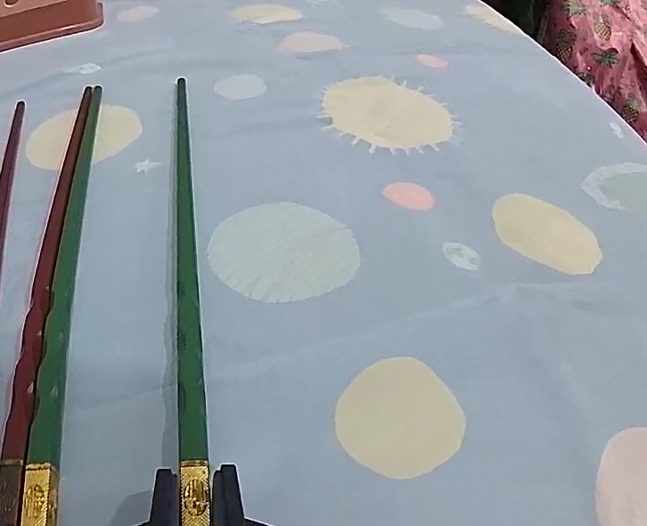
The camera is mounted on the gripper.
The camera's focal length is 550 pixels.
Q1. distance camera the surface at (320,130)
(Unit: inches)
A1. Approximately 9 inches.

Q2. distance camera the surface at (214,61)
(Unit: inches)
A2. Approximately 11 inches.

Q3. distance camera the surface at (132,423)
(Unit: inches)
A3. Approximately 5 inches.

